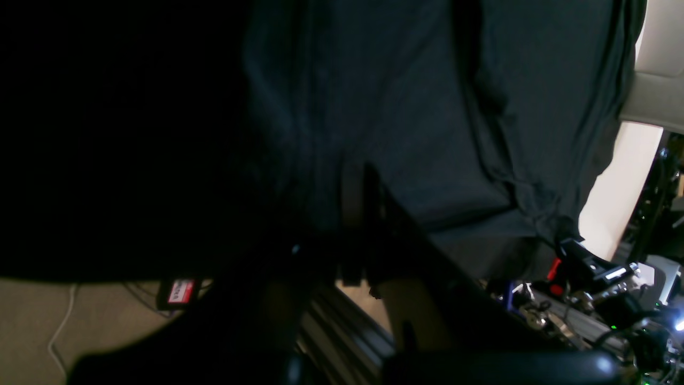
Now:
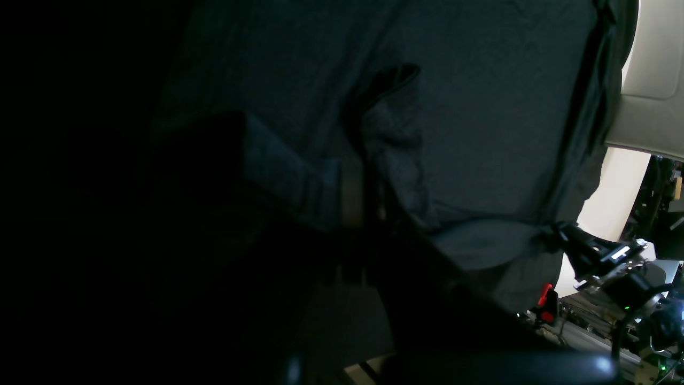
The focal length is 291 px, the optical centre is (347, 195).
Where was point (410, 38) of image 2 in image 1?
out of view
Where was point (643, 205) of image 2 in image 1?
[647, 202]
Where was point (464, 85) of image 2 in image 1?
out of view
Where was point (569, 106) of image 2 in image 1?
[589, 62]
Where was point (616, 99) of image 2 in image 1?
[630, 76]
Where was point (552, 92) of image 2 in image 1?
[576, 40]
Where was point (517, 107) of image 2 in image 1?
[545, 44]
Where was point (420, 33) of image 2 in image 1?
out of view
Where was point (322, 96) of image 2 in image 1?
out of view
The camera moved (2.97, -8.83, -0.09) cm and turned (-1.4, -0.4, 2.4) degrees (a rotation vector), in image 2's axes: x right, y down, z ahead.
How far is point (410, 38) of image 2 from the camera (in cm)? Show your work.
Same point in image 1: out of view, so can't triangulate
Estimated depth: about 19.2 cm
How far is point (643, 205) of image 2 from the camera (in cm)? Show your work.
Same point in image 1: (647, 202)
Lens distortion: small
Corrected for the turn = (647, 202) rotated by (1.4, 0.4, -2.4) degrees = (651, 182)
Shift in y = 182 - 205 = -23 px
Pixels from centre = 182 - 195 = -13 px
Depth = (focal length * move down - pixels from centre * move ahead) / shift = (291 * (-8.83) - (-13) * (-0.09)) / (-23) = (-2569.53 - 1.17) / (-23) = -2570.7 / (-23) = 111.8 cm
